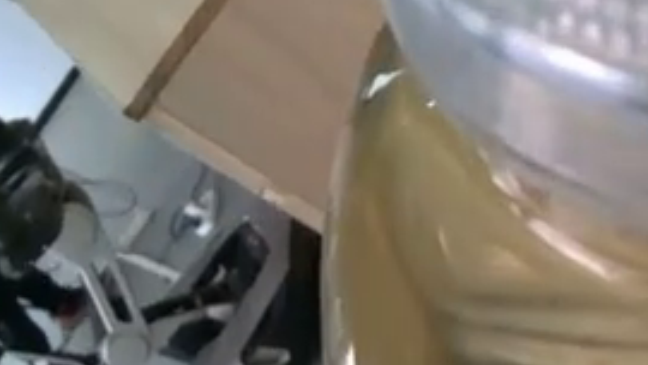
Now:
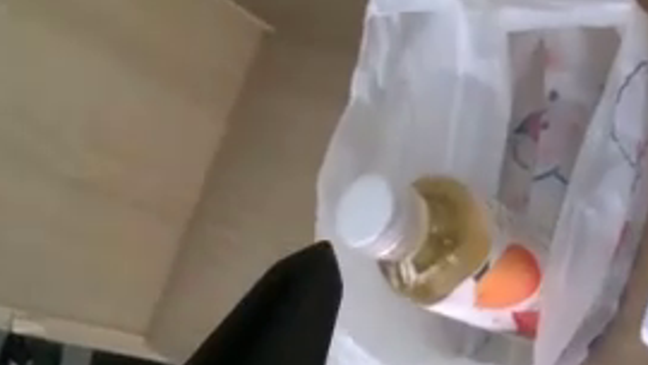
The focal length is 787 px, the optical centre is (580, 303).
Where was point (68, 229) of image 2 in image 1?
[321, 128]
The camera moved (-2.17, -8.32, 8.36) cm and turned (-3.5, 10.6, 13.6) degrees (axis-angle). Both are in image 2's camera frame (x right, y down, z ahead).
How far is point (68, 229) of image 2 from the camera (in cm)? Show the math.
Same point in image 1: (321, 128)
Lens distortion: small
Corrected for the turn = (321, 128) rotated by (3.5, -10.6, -13.6) degrees = (98, 151)
Shift in y = 151 - 229 = -78 px
Pixels from centre = 151 - 303 = -152 px
Depth = (focal length * move down - pixels from centre * move ahead) / shift = (787 * (-8.32) - (-152) * 8.36) / (-78) = (-6547.84 - (-1270.72)) / (-78) = -5277.12 / (-78) = 67.7 cm
